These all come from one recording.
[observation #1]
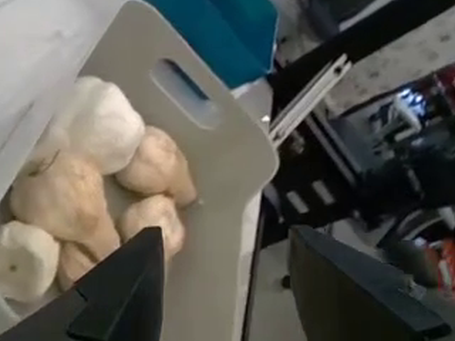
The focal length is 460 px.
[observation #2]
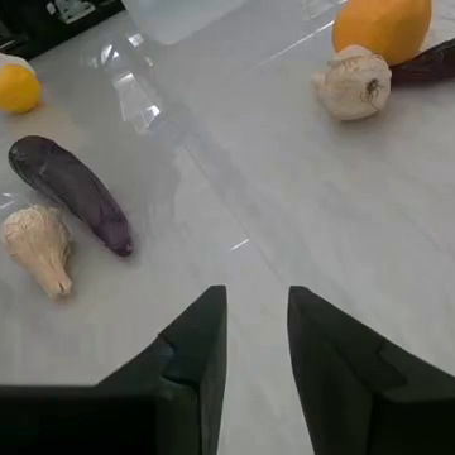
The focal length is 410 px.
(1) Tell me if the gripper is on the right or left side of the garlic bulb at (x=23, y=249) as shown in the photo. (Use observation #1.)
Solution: right
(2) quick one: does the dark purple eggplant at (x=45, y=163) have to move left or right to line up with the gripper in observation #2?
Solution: right
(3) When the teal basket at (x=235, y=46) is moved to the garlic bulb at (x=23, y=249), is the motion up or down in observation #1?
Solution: down
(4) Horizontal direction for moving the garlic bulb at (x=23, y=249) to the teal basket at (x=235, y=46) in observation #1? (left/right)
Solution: right
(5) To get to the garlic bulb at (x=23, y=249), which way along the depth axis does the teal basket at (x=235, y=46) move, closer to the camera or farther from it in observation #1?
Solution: closer
